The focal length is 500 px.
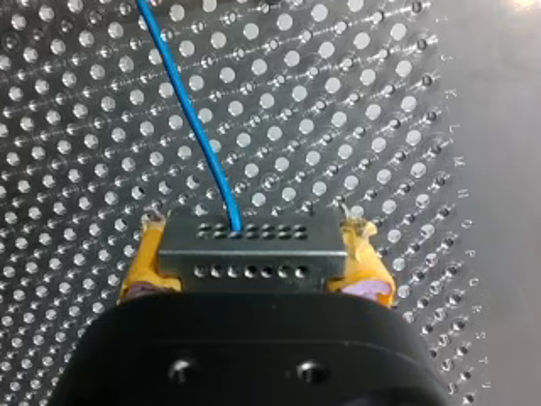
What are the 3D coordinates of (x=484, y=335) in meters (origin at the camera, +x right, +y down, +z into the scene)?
(0.142, 0.088, 0.342)

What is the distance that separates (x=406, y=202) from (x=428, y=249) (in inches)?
1.39

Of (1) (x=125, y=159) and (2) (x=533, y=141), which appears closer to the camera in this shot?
(2) (x=533, y=141)

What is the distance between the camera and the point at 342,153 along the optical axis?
31.4cm

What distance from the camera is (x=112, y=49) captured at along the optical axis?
31.0 cm

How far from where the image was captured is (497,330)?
340mm

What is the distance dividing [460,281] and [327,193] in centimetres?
10.3

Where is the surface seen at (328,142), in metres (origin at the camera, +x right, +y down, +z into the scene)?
(0.036, -0.037, 0.313)

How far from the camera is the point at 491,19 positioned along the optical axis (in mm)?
279

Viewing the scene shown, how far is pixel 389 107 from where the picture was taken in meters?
0.30

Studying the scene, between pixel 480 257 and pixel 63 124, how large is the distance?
0.927ft

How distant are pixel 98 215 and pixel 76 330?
0.10m

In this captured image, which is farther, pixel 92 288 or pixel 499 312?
pixel 92 288

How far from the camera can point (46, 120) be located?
1.086 feet

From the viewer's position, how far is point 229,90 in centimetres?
31.0

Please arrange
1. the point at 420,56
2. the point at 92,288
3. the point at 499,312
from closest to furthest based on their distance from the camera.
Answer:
the point at 420,56 < the point at 499,312 < the point at 92,288

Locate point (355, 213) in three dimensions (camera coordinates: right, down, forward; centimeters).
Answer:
(5.5, 0.7, 32.6)

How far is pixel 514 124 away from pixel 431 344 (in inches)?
6.05

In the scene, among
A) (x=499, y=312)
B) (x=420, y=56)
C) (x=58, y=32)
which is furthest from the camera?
(x=499, y=312)

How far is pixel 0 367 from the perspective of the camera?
0.41 metres

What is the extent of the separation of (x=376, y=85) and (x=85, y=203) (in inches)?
8.20

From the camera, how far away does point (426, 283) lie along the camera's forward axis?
1.100 feet
